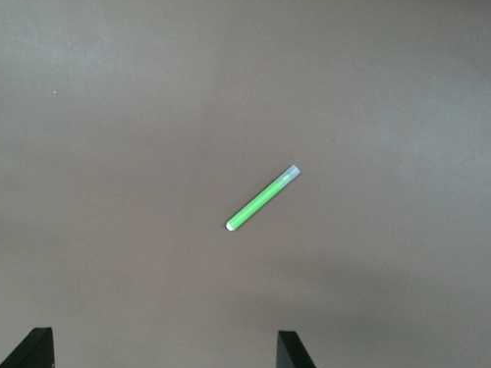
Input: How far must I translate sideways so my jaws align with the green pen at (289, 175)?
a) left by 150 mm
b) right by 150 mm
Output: b
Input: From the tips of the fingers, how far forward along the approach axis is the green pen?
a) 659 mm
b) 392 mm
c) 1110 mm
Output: b
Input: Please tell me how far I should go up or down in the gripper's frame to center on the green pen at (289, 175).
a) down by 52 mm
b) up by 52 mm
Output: b
